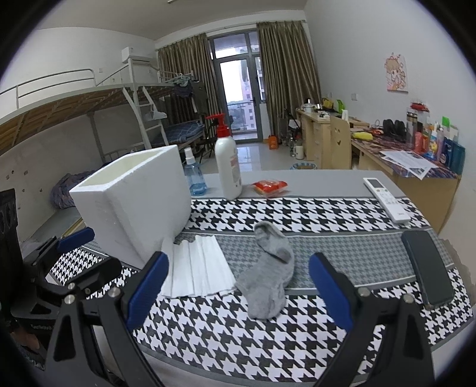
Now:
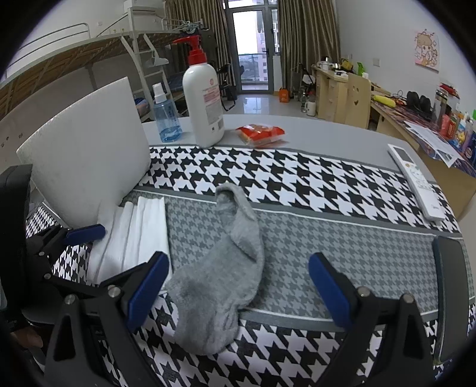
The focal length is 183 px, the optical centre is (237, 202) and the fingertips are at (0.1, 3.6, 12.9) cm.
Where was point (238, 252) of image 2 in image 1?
[275, 260]
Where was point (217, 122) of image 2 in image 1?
[238, 180]
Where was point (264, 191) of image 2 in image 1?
[281, 225]
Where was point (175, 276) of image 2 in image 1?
[240, 278]
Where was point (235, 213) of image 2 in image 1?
[268, 238]
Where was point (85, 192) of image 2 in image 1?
[153, 231]
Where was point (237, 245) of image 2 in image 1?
[274, 255]
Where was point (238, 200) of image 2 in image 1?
[272, 229]
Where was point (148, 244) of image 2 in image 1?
[212, 265]
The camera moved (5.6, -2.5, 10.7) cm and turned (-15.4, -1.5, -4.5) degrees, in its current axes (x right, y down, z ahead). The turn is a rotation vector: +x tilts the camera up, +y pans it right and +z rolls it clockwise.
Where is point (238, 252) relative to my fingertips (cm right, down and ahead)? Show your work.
Match in image 1: (275, 260)
Lens distortion: too large to triangulate
Depth by eye ≈ 15.6 cm
Right of the camera = (x − centre x) × depth ÷ focal length = (238 − 237) × 15.6 ÷ 183 = 0.1 cm
Down from the camera = (y − centre y) × depth ÷ focal length = (252 − 202) × 15.6 ÷ 183 = 4.3 cm
Offset = (right, down, depth) − fingertips = (0.1, 4.3, 15.6) − (0.1, 3.6, 12.9) = (0.0, 0.7, 2.7) cm
Between the fingers? no
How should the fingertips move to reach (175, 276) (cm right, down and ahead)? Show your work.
Match in image 1: (240, 278)
Lens distortion: too large to triangulate
Depth by eye ≈ 13.8 cm
Right of the camera ≈ -5.2 cm
Down from the camera ≈ 6.2 cm
Offset = (right, down, depth) − fingertips = (-5.2, 6.2, 13.8) − (0.1, 3.6, 12.9) = (-5.3, 2.6, 0.9) cm
Between the fingers? no
